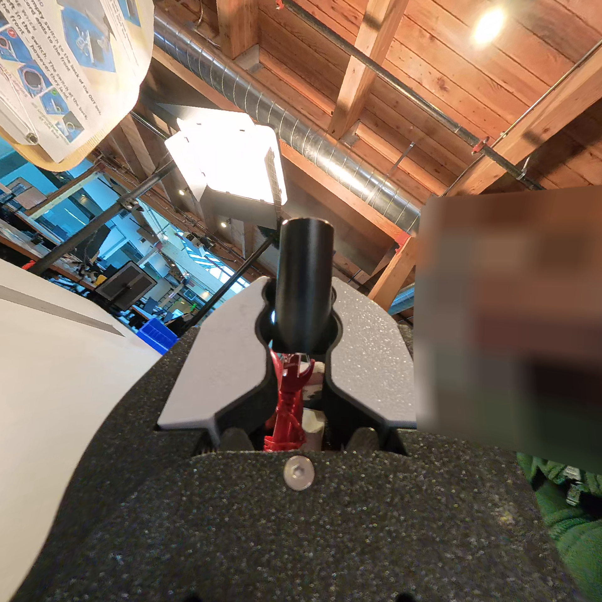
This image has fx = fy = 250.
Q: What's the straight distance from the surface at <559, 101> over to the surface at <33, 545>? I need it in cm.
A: 232 centimetres
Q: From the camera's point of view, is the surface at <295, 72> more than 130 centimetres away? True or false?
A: true
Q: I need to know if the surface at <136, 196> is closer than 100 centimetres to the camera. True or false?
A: true
